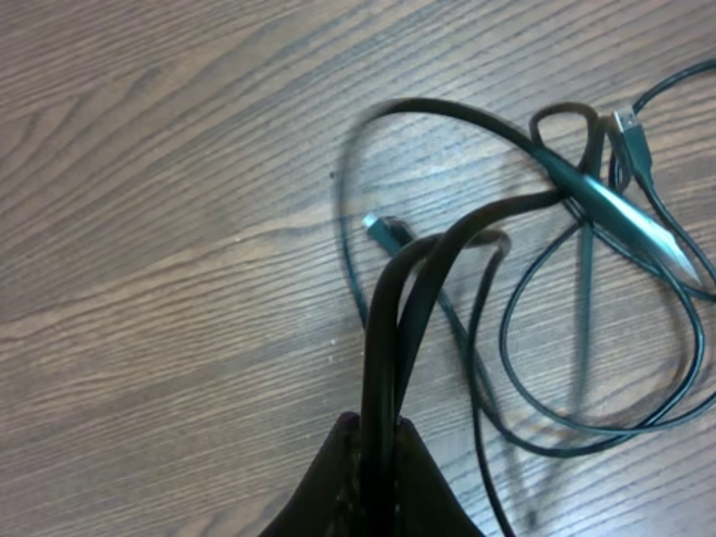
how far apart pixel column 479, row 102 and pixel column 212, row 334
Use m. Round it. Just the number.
0.22
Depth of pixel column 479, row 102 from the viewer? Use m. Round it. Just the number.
0.29
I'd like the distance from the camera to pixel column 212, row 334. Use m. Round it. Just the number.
0.31
